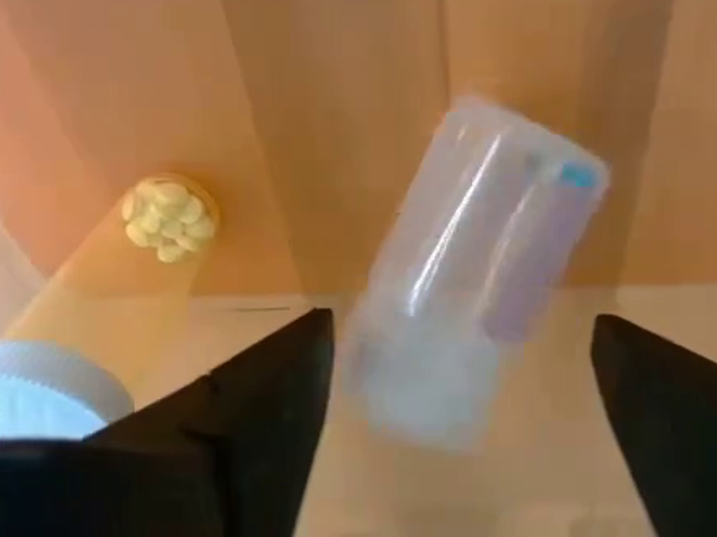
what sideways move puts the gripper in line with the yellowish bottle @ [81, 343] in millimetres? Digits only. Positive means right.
-70
